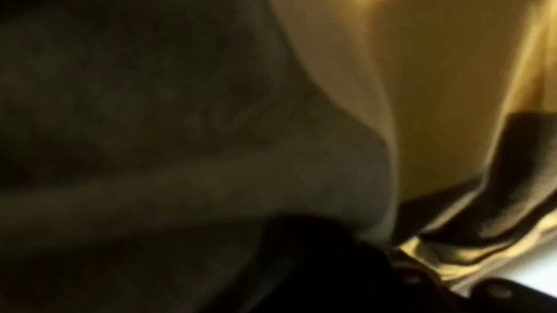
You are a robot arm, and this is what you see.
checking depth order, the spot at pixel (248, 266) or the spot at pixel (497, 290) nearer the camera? spot at pixel (248, 266)
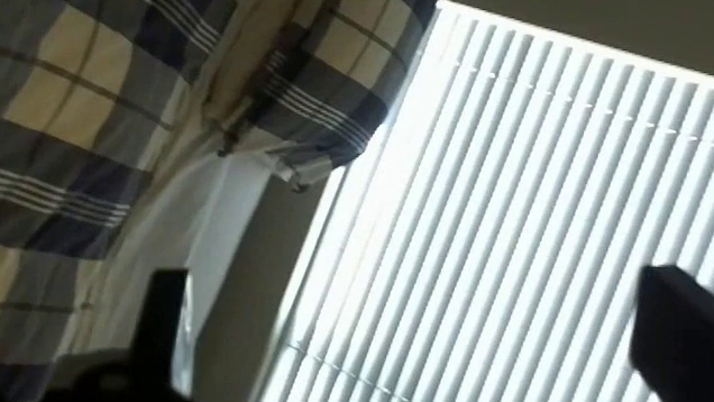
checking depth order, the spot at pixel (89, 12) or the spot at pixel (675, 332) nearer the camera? spot at pixel (675, 332)
